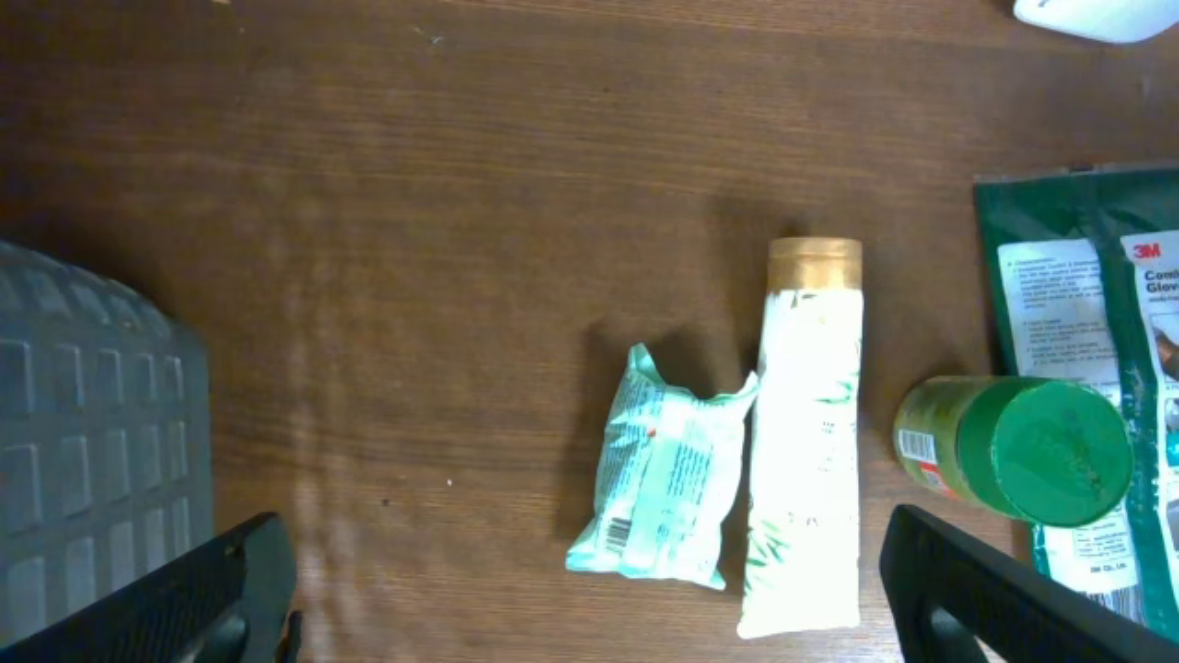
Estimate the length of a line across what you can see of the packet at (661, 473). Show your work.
Real span ≈ 10.0 cm
Edges: (644, 576), (676, 388)
Span in the image = √((676 − 644)² + (576 − 388)²) = 191 px
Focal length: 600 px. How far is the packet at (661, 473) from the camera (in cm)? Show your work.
Depth = focal length × real span / span in the image = 600 × 10.0 / 191 = 31.4 cm
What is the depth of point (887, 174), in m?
0.358
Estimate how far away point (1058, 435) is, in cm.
26.6
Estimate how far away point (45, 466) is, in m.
0.195
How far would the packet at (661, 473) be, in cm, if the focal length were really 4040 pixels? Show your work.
Depth = focal length × real span / span in the image = 4040 × 10.0 / 191 = 211.5 cm
